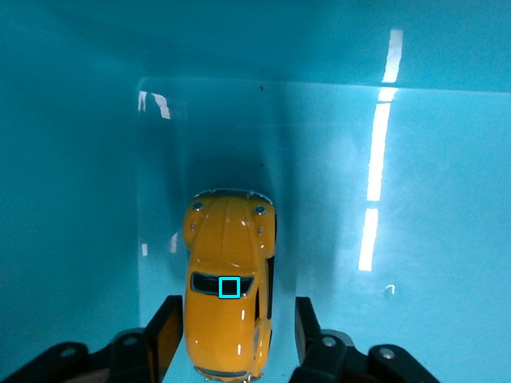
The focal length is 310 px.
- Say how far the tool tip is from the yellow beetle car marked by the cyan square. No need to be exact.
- 0.05 metres
